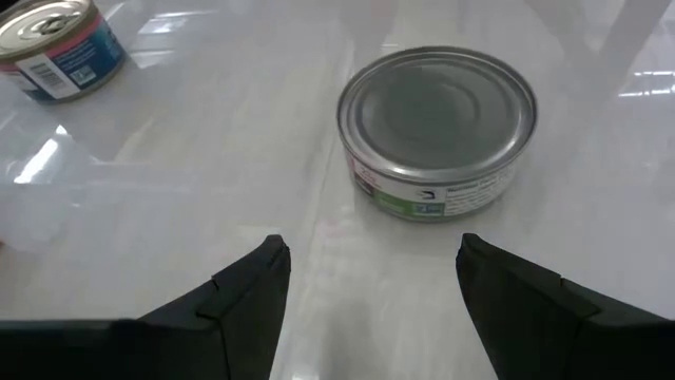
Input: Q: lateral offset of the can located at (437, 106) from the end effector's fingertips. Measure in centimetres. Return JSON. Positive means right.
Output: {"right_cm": 3.2}
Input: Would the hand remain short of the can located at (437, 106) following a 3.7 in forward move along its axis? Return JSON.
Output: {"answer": false}
